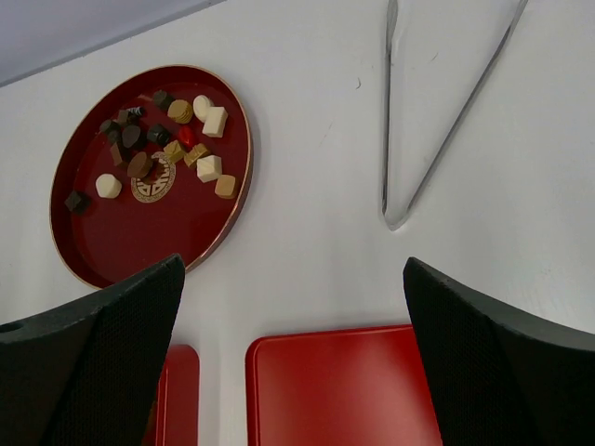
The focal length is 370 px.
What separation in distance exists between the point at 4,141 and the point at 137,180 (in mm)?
319

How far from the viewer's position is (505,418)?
7.9cm

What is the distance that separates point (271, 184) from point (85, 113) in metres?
0.35

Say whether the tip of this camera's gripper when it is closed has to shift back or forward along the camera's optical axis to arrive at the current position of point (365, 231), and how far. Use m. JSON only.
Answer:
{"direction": "forward", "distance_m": 0.211}

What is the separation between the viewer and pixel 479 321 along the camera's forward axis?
0.09m

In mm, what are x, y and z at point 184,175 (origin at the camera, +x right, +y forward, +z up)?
(-142, 451, 59)

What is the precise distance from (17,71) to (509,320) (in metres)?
0.84

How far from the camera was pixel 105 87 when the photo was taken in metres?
0.55

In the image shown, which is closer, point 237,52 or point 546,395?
point 546,395

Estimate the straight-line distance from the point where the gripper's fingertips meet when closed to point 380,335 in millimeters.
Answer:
209

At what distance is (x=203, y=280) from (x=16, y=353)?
1.144 feet

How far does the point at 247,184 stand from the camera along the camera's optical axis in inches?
15.89

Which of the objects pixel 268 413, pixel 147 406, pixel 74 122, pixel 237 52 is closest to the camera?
pixel 147 406

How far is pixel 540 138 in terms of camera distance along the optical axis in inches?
13.01

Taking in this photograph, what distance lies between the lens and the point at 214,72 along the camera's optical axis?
1.598ft

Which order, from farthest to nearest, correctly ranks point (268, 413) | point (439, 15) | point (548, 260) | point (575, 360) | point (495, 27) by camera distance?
1. point (439, 15)
2. point (495, 27)
3. point (268, 413)
4. point (548, 260)
5. point (575, 360)

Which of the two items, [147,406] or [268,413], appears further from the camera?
[268,413]

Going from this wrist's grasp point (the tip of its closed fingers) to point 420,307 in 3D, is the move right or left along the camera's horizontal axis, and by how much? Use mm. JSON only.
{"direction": "right", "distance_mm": 47}

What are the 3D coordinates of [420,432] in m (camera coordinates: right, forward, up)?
(0.100, 0.296, -0.172)

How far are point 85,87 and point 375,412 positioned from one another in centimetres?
61.1

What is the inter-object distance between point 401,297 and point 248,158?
0.21m

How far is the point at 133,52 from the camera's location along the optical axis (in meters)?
0.56

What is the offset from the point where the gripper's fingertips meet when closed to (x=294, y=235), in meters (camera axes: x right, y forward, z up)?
(-0.002, 0.234, 0.004)

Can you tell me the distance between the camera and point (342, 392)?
1.062 feet

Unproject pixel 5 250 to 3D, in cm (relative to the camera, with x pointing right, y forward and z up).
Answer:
(-43.0, 52.7, -4.1)

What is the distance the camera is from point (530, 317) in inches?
3.61

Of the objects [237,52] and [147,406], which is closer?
[147,406]
